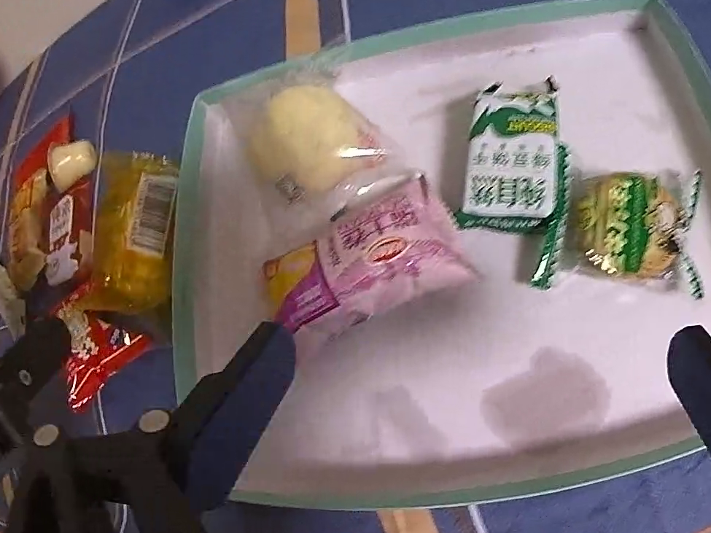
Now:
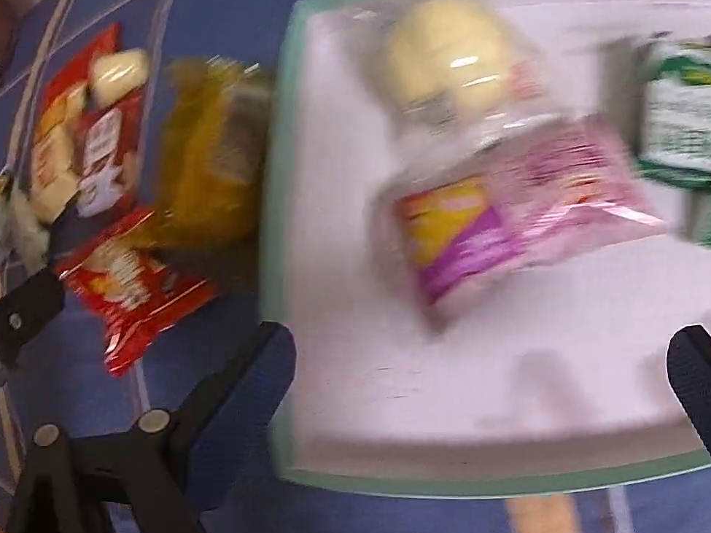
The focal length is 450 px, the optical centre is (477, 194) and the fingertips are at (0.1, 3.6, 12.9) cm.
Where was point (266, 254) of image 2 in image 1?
[173, 313]
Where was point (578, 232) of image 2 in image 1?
[385, 286]
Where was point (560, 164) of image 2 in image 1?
[375, 226]
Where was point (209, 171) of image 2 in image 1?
[132, 248]
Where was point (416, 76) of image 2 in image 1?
[273, 159]
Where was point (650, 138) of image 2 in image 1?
[471, 191]
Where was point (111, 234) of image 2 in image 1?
[71, 300]
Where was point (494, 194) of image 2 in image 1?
[321, 257]
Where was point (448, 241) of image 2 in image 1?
[286, 298]
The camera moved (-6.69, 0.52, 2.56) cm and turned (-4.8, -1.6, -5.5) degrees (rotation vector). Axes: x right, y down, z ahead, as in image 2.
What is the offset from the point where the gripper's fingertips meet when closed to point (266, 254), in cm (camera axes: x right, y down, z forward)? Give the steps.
Same point in image 1: (173, 313)
Lens distortion: too large to triangulate
Depth by eye ≈ 16.9 cm
Right of the camera ≈ -8.6 cm
Down from the camera ≈ 2.5 cm
From the fingertips = (right, down, depth) - fingertips = (-8.6, 2.5, 16.9) - (0.1, 3.6, 12.9) = (-8.7, -1.1, 4.0) cm
Between the fingers? no
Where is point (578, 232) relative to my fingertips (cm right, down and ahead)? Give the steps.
Same point in image 1: (385, 286)
Lens distortion: small
Corrected for the turn = (385, 286) rotated by (4.8, 1.6, 5.5) degrees = (393, 239)
Parallax in x = 393 - 578 = -185 px
Pixels from centre = 393 - 477 = -84 px
Depth = (focal length · move right - pixels from centre · move ahead) / parallax = (450 · (-6.69) - (-84) · 2.56) / (-185) = (-3010.5 - (-215.04)) / (-185) = -2795.46 / (-185) = 15.1 cm
Right of the camera = (x - centre x) · depth / focal length = (578 - 477) · 15.1 / 450 = 3.4 cm
Down from the camera = (y - centre y) · depth / focal length = (232 - 194) · 15.1 / 450 = 1.3 cm
From the fingertips = (right, down, depth) - fingertips = (3.4, 1.3, 15.1) - (0.1, 3.6, 12.9) = (3.3, -2.3, 2.2) cm
Between the fingers? no
